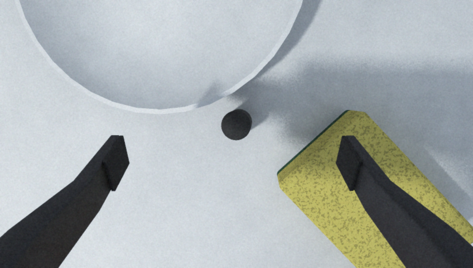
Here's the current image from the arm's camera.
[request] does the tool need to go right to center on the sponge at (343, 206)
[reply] yes
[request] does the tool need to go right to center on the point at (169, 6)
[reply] no
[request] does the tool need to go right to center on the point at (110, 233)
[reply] no
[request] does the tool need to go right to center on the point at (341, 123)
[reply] yes
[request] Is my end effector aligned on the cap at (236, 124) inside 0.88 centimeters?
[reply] no
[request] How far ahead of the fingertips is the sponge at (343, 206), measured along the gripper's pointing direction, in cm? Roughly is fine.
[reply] 3 centimeters from the fingertips.
